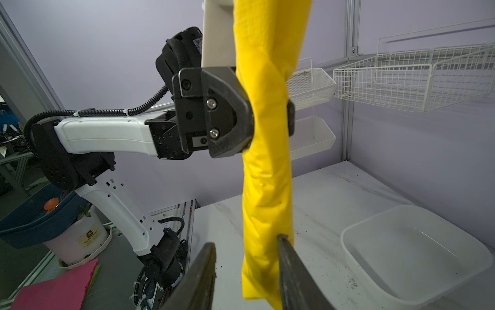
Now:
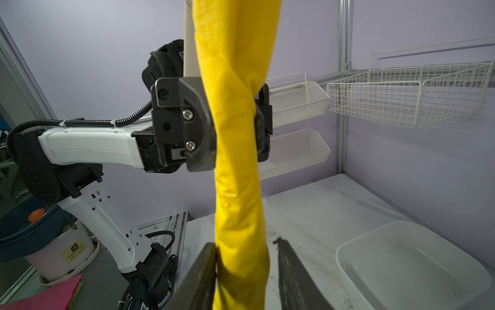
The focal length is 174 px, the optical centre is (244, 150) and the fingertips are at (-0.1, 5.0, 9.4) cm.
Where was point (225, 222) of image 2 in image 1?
[260, 200]
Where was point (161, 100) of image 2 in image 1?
[184, 90]
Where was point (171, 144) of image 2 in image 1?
[193, 132]
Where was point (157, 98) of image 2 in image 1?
[181, 88]
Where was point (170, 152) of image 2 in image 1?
[191, 140]
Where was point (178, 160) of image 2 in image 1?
[199, 147]
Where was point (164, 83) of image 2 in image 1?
[187, 74]
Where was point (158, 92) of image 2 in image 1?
[182, 82]
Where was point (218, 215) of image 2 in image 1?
[250, 195]
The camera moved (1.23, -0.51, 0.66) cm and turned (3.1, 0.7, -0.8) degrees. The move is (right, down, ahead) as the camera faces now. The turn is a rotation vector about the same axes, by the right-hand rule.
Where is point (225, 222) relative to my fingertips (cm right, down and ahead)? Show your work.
Match in image 1: (260, 200)
Lens distortion: small
With the camera's turn undone = (260, 200) rotated by (-3.1, -0.7, 0.8) degrees = (257, 211)
Shift in x = 257 - 225 = 32 px
Pixels from centre = 257 - 244 = 13 px
Depth = (focal length * move right - pixels from centre * move ahead) / shift = (174 * 1.23 - 13 * 0.66) / 32 = (214.02 - 8.58) / 32 = 205.44 / 32 = 6.4 cm
Right of the camera: about -0.7 cm
Down from the camera: about 2.5 cm
Offset = (right, down, depth) - fingertips = (-0.7, 2.5, 6.4) - (-0.1, 5.0, 9.4) = (-0.6, -2.5, -3.0) cm
Between the fingers? no
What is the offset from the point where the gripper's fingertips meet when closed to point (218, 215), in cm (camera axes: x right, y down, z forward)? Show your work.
Match in image 1: (250, 195)
Lens distortion: small
With the camera's turn undone = (250, 195) rotated by (-3.1, -0.7, 0.8) degrees = (247, 205)
Shift in x = 247 - 218 = 29 px
Pixels from centre = 247 - 244 = 3 px
Depth = (focal length * move right - pixels from centre * move ahead) / shift = (174 * 1.23 - 3 * 0.66) / 29 = (214.02 - 1.98) / 29 = 212.04 / 29 = 7.3 cm
Right of the camera = (x - centre x) * depth / focal length = (218 - 244) * 7.3 / 174 = -1.1 cm
Down from the camera = (y - centre y) * depth / focal length = (215 - 150) * 7.3 / 174 = 2.7 cm
Offset = (right, down, depth) - fingertips = (-1.1, 2.7, 7.3) - (-0.1, 5.0, 9.4) = (-1.0, -2.3, -2.1) cm
Between the fingers? no
